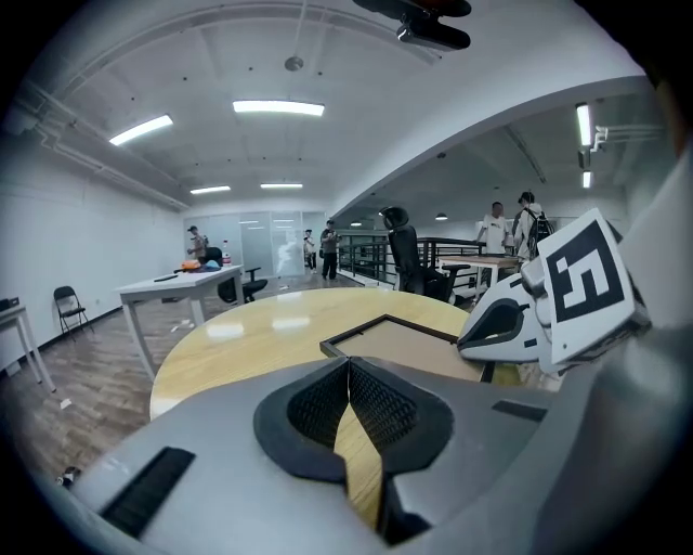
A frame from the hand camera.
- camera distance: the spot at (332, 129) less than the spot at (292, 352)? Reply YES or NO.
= NO
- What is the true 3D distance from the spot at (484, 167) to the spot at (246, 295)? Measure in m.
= 6.74
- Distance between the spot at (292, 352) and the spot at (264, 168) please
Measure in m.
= 6.15
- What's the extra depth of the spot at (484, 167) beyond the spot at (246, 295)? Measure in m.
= 1.67
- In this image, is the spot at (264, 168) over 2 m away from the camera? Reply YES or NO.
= YES
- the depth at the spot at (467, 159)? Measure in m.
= 3.63
